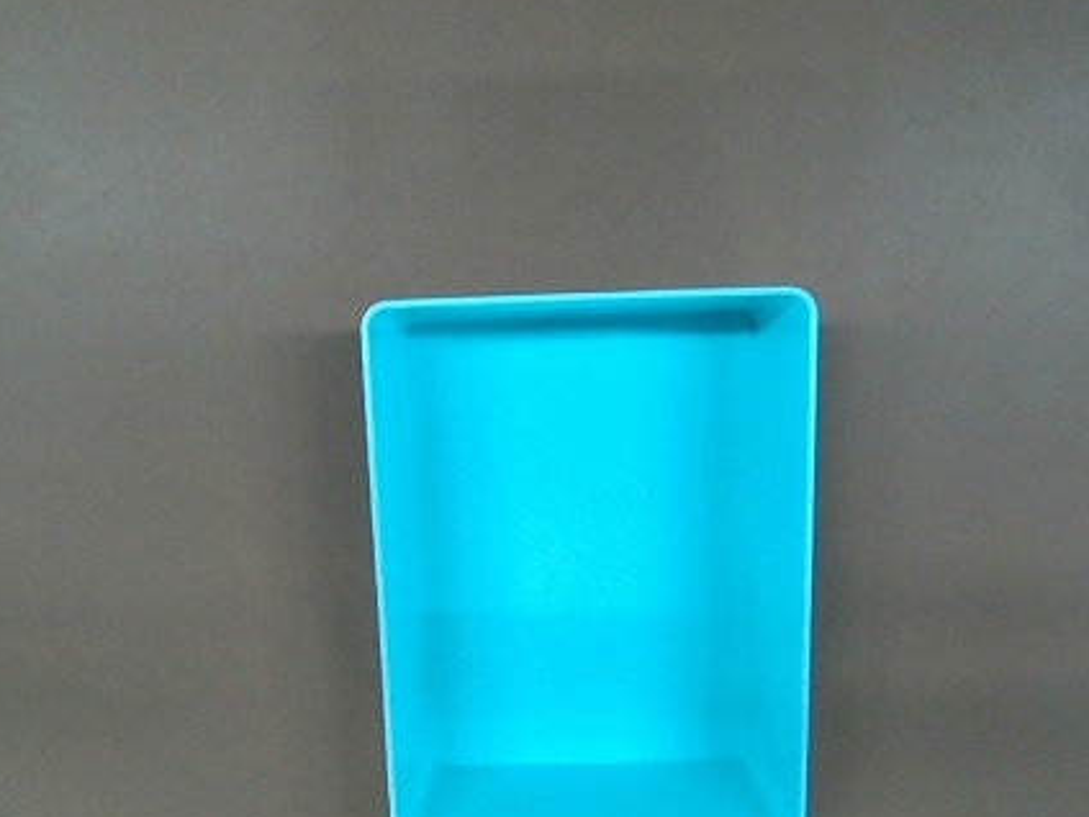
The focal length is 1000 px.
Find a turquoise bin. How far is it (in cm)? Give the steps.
Location: (592, 458)
Opposite edges: (378, 576), (809, 567)
Size in the image = sqrt((809 - 378)**2 + (576 - 567)**2) = 431 px
Physical size ~ 24.6 cm
Distance = focal length * physical size / size in the image = 1000 * 24.6 / 431 = 57.1 cm
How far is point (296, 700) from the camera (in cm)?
66.5
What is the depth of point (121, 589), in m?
0.66
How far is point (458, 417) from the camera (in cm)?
62.8
